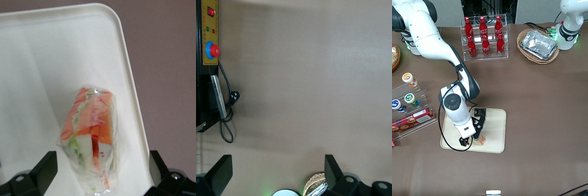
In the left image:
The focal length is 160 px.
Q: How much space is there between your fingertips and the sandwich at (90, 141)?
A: ~3.6 centimeters
